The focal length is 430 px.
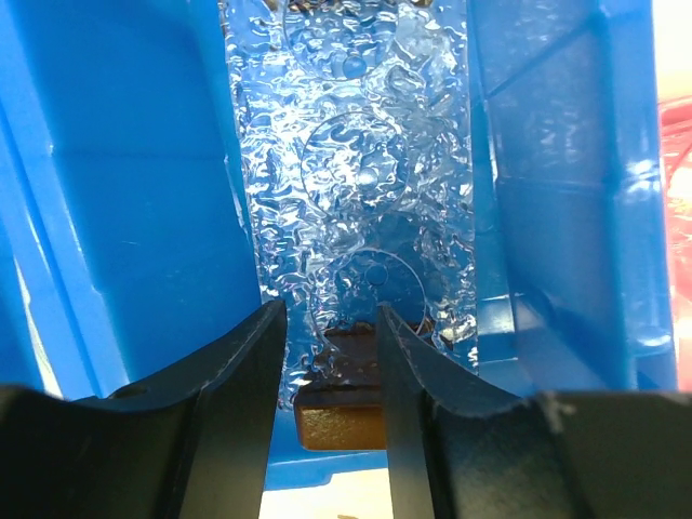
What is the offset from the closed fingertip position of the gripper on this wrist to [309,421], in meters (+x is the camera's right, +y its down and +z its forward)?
(-0.007, 0.037, -0.002)

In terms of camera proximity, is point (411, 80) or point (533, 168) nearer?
point (411, 80)

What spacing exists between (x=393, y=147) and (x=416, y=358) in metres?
0.07

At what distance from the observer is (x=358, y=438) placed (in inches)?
5.82

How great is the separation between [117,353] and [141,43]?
3.88 inches

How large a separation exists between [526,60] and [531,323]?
107 mm

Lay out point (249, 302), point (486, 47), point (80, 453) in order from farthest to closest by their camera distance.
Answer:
1. point (249, 302)
2. point (486, 47)
3. point (80, 453)

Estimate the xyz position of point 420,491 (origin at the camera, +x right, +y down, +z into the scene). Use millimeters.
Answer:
(13, 37, 69)

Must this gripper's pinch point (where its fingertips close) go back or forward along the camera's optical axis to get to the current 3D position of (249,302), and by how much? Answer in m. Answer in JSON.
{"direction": "forward", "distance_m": 0.055}

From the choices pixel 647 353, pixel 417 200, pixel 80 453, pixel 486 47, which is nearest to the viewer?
pixel 80 453

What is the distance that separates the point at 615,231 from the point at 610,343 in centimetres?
3.4

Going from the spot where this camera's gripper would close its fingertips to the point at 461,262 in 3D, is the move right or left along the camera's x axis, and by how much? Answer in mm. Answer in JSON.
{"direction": "right", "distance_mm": 44}

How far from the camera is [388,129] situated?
13.2cm

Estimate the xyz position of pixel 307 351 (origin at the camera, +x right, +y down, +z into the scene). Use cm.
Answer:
(-1.3, 3.1, 15.1)

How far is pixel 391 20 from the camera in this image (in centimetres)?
12.5

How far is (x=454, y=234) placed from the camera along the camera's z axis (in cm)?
14.0

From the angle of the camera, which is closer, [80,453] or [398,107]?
[80,453]

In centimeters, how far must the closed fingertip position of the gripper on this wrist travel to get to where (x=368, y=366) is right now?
2.3

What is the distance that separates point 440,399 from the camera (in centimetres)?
6.9

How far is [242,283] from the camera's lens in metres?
0.20

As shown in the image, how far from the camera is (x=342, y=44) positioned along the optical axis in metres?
0.13

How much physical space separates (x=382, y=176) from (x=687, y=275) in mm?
164

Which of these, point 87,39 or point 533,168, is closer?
point 87,39

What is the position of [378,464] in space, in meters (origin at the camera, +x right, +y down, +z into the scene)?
(0.015, 0.084, 0.177)

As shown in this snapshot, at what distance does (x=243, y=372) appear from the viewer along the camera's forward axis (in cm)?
9.2

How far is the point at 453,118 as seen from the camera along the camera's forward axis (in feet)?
0.43

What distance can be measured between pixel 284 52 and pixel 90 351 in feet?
0.34
